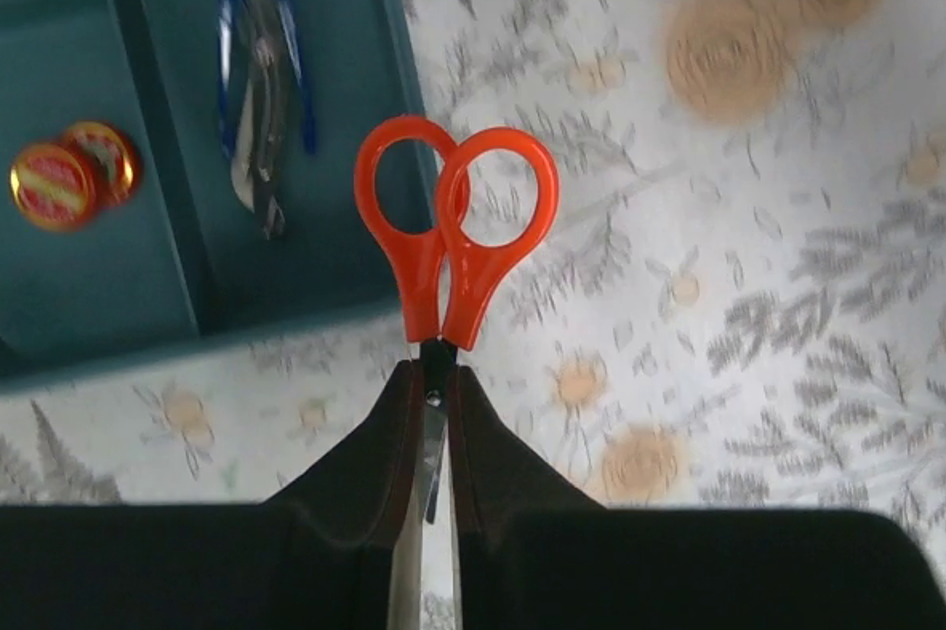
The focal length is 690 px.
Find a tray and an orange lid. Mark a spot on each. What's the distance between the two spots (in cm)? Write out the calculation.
Tray: pixel (58, 34), depth ≈ 20.9 cm
Orange lid: pixel (53, 175), depth ≈ 19.9 cm
Offset in the image plane ≈ 4.5 cm
Depth offset = 20.9 − 19.9 = 1.0 cm
Straight-line distance = √(offset in the image plane² + depth offset²) = √(4.5² + 1.0²) = 4.6 cm
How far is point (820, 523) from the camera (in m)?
0.033
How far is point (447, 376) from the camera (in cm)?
13.7
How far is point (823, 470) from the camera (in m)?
0.244
